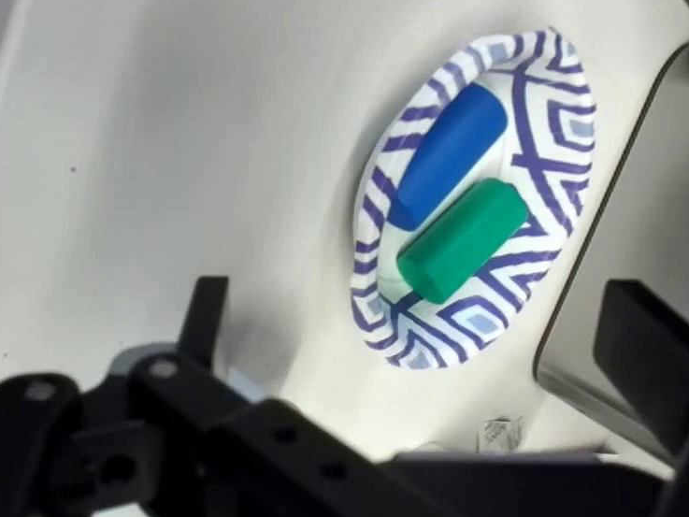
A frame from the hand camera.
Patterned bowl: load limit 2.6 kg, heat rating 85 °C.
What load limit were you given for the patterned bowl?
2.6 kg
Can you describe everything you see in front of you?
A white bowl with a purple and light blue geometric pattern holds a blue block and a green block with rounded shapes. It sits on a pale surface, with part of a grey, metallic-looking object to the right. Black gripper parts are visible along the bottom and right of the view.
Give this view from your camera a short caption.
Two colored blocks in a patterned bowl
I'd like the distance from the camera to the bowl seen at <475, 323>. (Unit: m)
Roughly 0.365 m
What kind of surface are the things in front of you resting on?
They are resting on a smooth, pale white or light grey surface.
